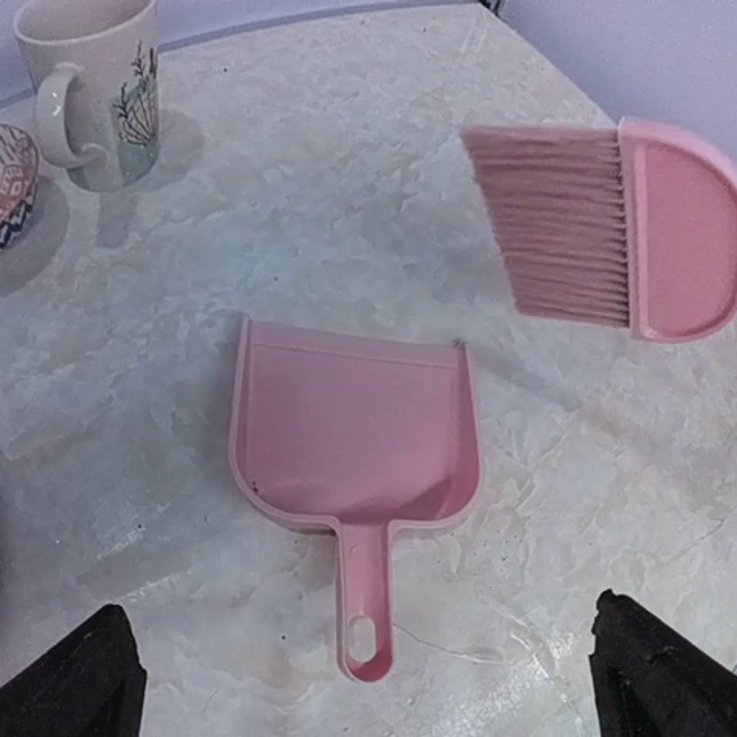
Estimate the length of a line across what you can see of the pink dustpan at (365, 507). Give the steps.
Physical size ~ 11.8 cm
Edges: (244, 492), (456, 519)
Apparent size = sqrt((456 - 244)**2 + (519 - 492)**2) = 214 px
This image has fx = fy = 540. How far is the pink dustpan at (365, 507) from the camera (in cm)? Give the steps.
Depth = focal length * physical size / apparent size = 540 * 11.8 / 214 = 29.8 cm
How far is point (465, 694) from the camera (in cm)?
26.3
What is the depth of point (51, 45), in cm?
22.8
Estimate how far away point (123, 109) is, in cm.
29.4
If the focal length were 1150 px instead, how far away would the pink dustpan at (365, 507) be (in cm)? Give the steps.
Depth = focal length * physical size / apparent size = 1150 * 11.8 / 214 = 63.4 cm
